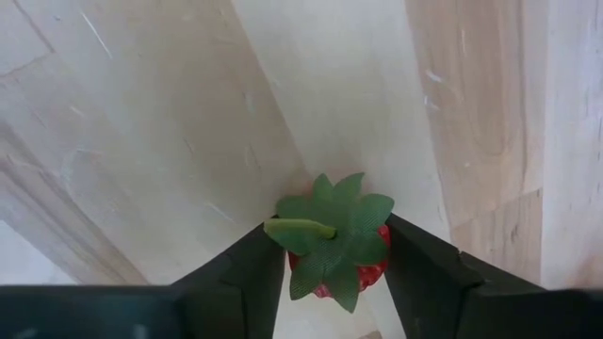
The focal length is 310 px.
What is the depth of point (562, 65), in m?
0.10
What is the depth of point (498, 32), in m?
0.09
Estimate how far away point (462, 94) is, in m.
0.10
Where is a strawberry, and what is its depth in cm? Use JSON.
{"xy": [335, 247], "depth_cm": 8.5}
